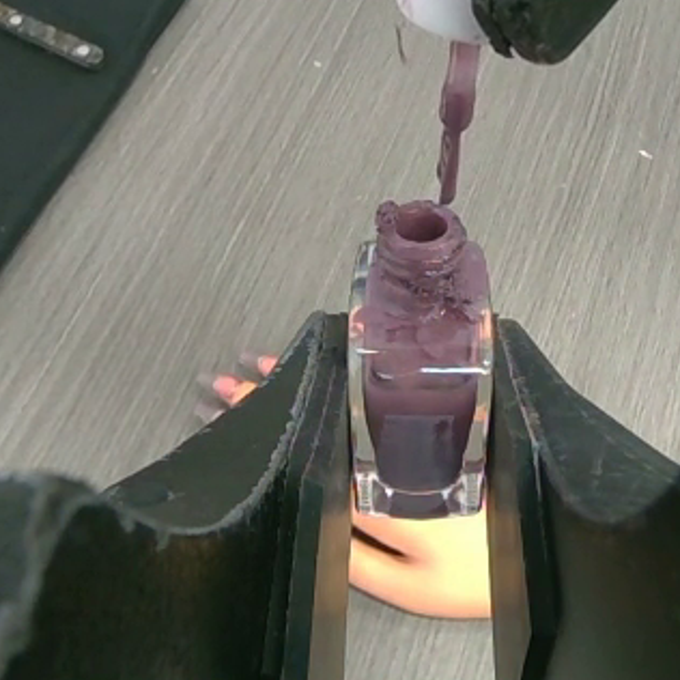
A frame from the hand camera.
1. Could a parallel gripper set to 4 cm close around the purple polish bottle at 422,291? (Y/N)
Y
2. The purple polish bottle at 422,291 — real length?
4.9 cm
3. Give me the depth of the purple polish bottle at 422,291.
11.8 cm
